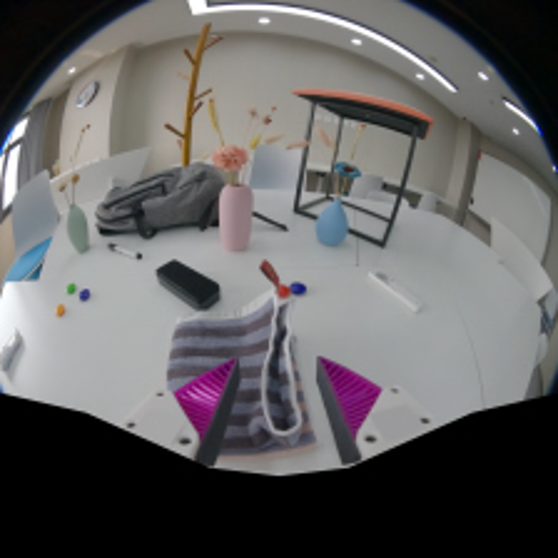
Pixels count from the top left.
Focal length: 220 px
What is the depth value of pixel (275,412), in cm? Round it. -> Roughly 20 cm from the viewpoint.
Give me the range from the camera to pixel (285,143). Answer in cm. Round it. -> It's 227 cm away.
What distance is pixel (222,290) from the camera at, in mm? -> Around 389 mm.
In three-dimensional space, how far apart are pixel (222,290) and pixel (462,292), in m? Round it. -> roughly 0.67 m
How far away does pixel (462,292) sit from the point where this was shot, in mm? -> It's roughly 486 mm from the lens.
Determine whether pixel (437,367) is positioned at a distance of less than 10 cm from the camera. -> Nope.
